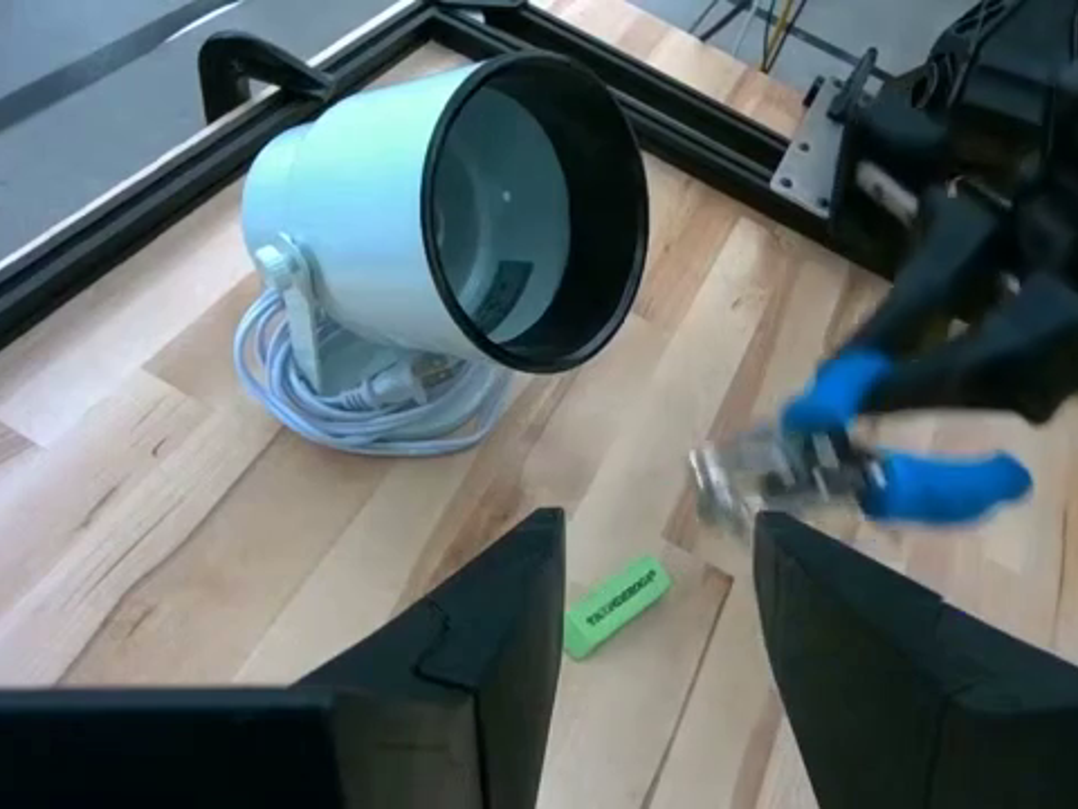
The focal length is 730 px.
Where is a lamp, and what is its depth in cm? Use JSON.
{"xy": [367, 205], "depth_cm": 23.4}
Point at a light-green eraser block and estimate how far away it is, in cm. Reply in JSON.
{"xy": [636, 585], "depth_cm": 34.9}
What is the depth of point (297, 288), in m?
0.278
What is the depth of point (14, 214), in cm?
140.1
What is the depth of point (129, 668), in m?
0.287
